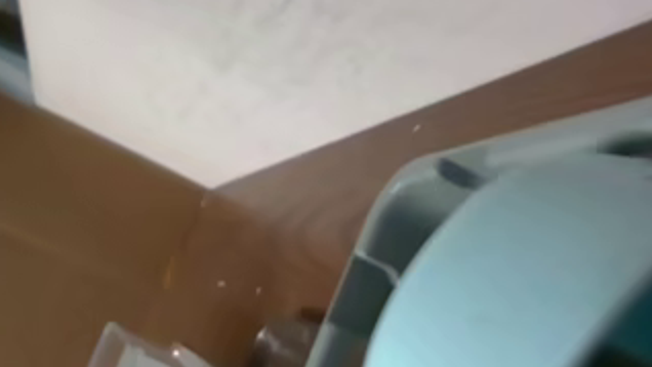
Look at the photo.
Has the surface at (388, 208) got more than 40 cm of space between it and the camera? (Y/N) N.
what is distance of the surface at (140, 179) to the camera Roughly 121.2 cm.
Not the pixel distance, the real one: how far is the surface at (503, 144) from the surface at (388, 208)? Roughly 6.5 cm.
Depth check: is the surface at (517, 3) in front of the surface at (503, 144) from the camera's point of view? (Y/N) N.
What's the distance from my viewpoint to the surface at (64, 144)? Roughly 116.4 cm.
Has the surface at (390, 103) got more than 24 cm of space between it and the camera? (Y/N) Y.
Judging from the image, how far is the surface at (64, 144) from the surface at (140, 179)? Roughly 14.8 cm.
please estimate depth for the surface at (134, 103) Roughly 89.2 cm.
